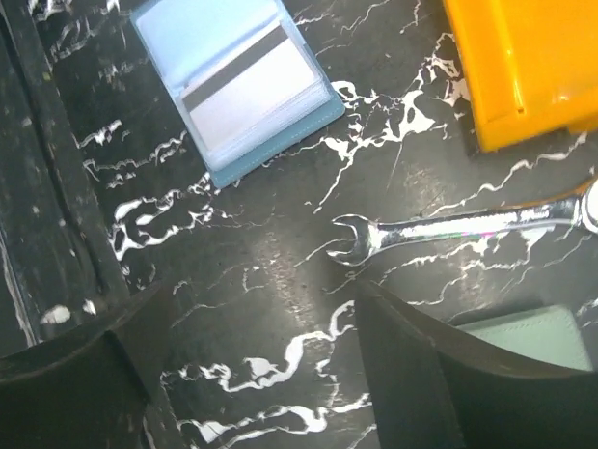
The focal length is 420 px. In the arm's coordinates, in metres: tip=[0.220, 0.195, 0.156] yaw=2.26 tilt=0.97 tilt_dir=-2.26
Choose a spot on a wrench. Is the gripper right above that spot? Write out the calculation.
Wrench: pixel (579, 210)
Spot straight below the gripper: (309, 275)
Gap right in the picture: about 0.161 m
Gap up in the picture: about 0.038 m
Picture right, in the arm's axes = (cos(yaw), sin(yaw)) = (cos(2.26), sin(2.26)) = (-0.636, 0.772)
Picture up, in the arm's axes = (-sin(yaw), cos(yaw)) = (-0.772, -0.636)
Move = gap right * picture right + gap up * picture up = 0.161 * (-0.636, 0.772) + 0.038 * (-0.772, -0.636) = (-0.132, 0.100) m
Goal = tip + move = (0.220, 0.195) + (-0.132, 0.100) = (0.088, 0.295) m
Length of the move = sqrt((-0.132)^2 + 0.100^2) = 0.166 m
Lined up (within 0.02 m)? 0.166 >= 0.02, so no
